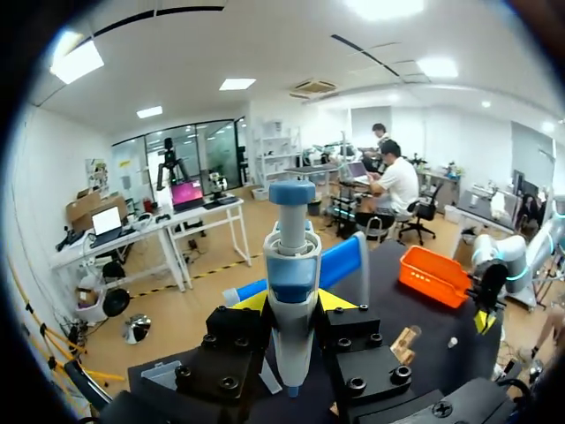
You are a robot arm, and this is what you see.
**Question:** distance from the spot at [375, 120] to the spot at [406, 104] in m? Tell me briefly.
**Answer:** 1.29 m or so.

**Question:** How much distance separates the camera from the spot at [146, 306] in m? Tell me briefly.
**Answer:** It's about 1.32 m away.

**Question:** In this picture, how far from the camera is the spot at [406, 231] in m? Tell me briefly.
**Answer:** That's 2.44 m.

**Question:** Which is the more distant of the spot at [184, 158] and the spot at [406, 104]? Tell me briefly.
**Answer:** I think the spot at [184, 158].

